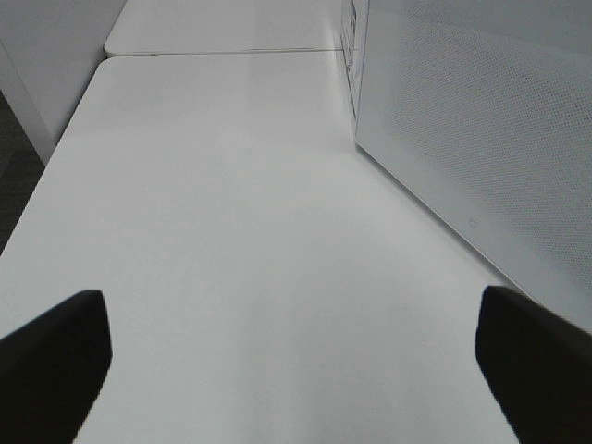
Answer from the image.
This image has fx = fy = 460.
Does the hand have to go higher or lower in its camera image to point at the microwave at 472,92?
up
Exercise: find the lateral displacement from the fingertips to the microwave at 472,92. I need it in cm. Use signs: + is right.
12.2
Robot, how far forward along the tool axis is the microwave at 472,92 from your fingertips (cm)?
20.9
